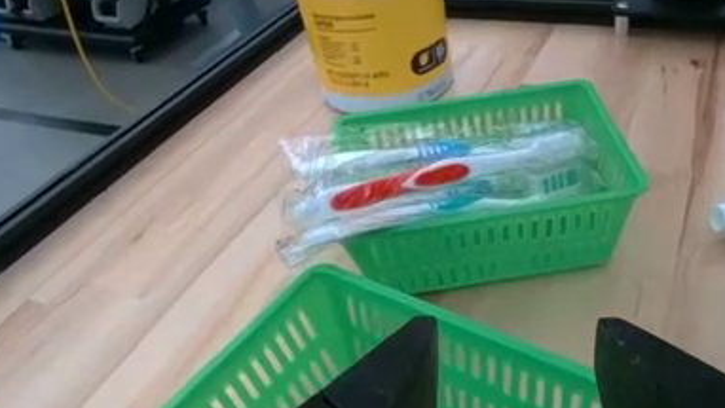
Input: If I'm looking through this camera, how far away is the spot at pixel <617, 42> in centimeters?
Output: approx. 49.9 cm
Input: Work out how far the spot at pixel <583, 82> is from the camera's viewpoint. Use centimeters.
Output: approx. 34.5 cm
Input: Under 110 cm from the camera, the spot at pixel <61, 215>? Answer yes or no.
Output: yes
Input: What distance is there between the spot at pixel <467, 306> and the spot at pixel <617, 42> in centimeters?
Output: approx. 31.3 cm
Input: Need to know the nearer one: the spot at pixel <467, 306> or the spot at pixel <621, 12>.
Output: the spot at pixel <467, 306>
Input: depth of the spot at pixel <183, 57> relative to the spot at pixel <509, 74>, how much more
Use centimeters.
Output: approx. 240.6 cm
Input: If you measured straight from the spot at pixel <621, 12> to the spot at pixel <583, 82> with a ruler, what would you get in centimeters?
Output: approx. 19.7 cm
